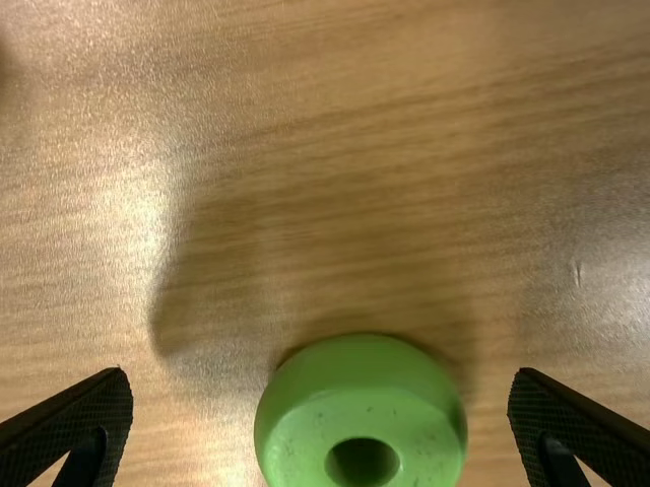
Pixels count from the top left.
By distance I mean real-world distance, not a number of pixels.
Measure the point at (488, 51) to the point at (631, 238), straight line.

56 millimetres

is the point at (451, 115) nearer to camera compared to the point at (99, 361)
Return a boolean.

true

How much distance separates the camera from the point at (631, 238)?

91 millimetres or so.

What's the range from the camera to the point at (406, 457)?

Somewhere near 90 millimetres.

